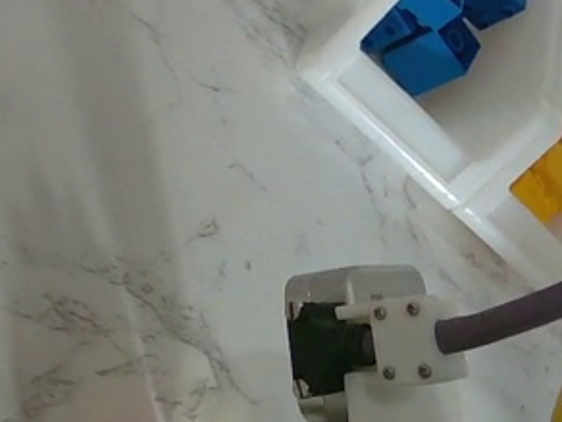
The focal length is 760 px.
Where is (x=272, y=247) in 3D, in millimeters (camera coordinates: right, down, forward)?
(-5, 17, 366)

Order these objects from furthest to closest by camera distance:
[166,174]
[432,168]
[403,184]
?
[403,184] > [432,168] > [166,174]

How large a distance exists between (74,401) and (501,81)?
0.965 ft

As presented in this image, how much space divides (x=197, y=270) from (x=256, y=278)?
0.113ft

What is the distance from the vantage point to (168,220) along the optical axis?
1.071 feet

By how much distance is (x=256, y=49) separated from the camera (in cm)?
39.2

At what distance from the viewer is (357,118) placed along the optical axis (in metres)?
0.386

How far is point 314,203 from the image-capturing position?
1.292 feet

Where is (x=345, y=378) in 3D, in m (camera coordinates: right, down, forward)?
(0.016, 0.042, 0.198)

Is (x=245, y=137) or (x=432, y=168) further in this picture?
(x=432, y=168)

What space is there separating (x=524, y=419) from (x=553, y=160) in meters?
0.158

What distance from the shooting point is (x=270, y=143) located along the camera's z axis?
1.251 feet

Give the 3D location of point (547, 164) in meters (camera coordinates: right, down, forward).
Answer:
(0.163, -0.029, 0.494)

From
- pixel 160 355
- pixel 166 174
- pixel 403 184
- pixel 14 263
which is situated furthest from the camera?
pixel 403 184

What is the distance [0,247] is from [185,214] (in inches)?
3.52

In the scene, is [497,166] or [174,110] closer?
[174,110]

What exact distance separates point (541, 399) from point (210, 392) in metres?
0.253

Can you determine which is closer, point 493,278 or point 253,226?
point 253,226

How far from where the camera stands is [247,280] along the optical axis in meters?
0.349

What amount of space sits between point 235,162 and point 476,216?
14.5 centimetres

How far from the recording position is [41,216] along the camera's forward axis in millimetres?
284

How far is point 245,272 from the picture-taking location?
0.351 m

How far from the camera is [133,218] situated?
1.032 ft
